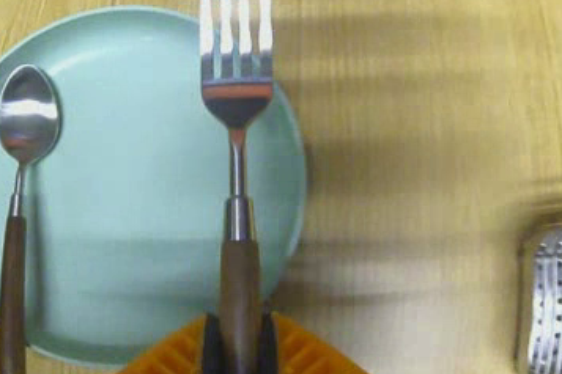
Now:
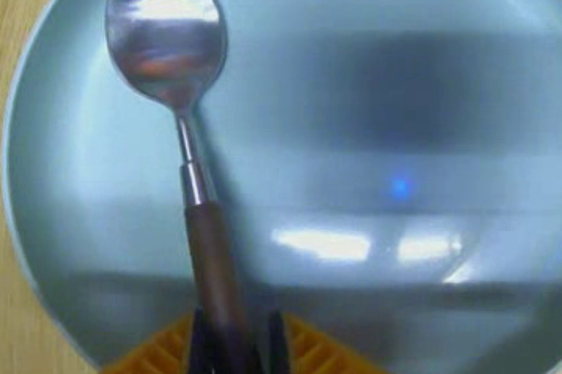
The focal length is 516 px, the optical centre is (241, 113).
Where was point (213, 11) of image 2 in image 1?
[53, 108]
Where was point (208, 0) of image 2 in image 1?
[53, 101]
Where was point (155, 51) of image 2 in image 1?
[16, 134]
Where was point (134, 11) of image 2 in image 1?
[7, 110]
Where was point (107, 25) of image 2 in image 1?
out of view
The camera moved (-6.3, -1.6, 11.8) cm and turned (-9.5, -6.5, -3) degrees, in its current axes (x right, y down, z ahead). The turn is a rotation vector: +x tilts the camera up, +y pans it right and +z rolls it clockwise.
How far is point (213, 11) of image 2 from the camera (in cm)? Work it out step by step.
Match in image 1: (53, 108)
Lens distortion: too large to triangulate
Depth by eye ≈ 17.3 cm
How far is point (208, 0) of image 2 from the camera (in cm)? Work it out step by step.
Match in image 1: (53, 101)
Lens distortion: too large to triangulate
Depth by eye ≈ 17.3 cm
